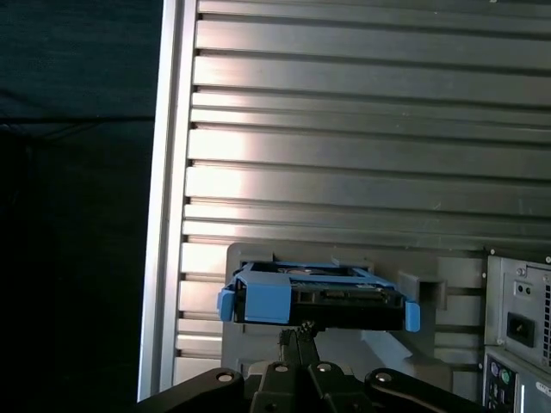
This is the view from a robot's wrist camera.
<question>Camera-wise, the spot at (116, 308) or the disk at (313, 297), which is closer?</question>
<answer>disk at (313, 297)</answer>
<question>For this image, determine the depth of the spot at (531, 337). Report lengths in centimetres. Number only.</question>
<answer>29.9</answer>
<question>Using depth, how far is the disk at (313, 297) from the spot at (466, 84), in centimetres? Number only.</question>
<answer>30.3</answer>
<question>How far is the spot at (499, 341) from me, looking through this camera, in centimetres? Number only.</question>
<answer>33.5</answer>
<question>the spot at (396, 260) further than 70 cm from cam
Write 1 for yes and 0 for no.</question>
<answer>0</answer>
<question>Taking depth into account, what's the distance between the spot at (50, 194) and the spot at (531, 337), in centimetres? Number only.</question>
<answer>131.0</answer>
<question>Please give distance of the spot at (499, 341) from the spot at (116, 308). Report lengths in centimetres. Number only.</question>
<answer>111.2</answer>
